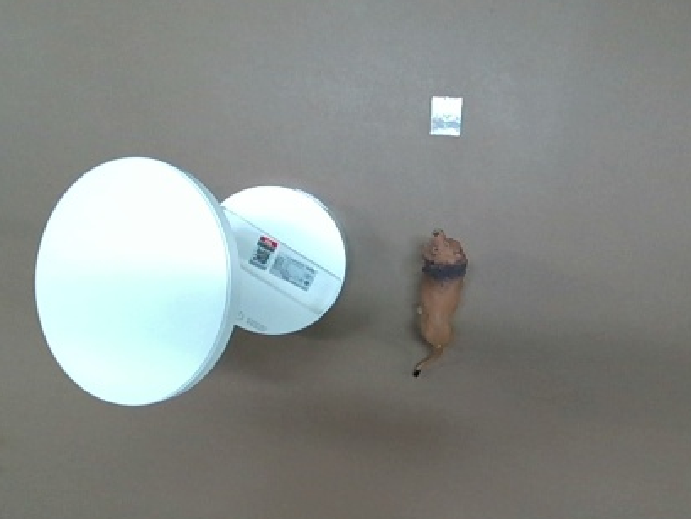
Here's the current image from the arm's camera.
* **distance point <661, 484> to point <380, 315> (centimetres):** 29
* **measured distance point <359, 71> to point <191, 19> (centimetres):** 14
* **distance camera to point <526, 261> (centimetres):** 54
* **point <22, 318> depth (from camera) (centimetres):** 57
